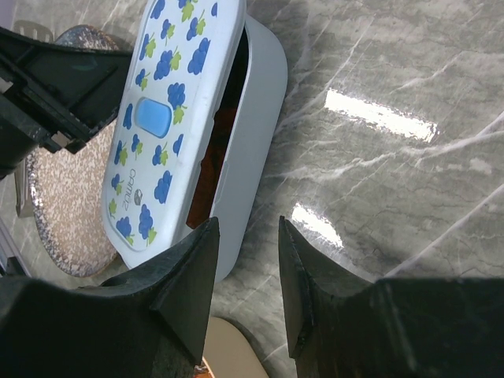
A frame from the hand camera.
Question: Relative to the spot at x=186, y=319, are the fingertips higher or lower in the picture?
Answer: higher

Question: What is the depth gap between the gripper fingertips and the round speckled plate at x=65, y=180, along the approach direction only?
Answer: 16.6 cm

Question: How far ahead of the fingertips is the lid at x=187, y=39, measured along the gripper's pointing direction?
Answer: 9.1 cm

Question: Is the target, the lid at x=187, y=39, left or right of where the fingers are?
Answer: left

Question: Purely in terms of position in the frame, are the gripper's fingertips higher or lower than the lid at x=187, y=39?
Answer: lower

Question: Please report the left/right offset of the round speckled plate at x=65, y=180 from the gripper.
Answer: left 23.4 cm

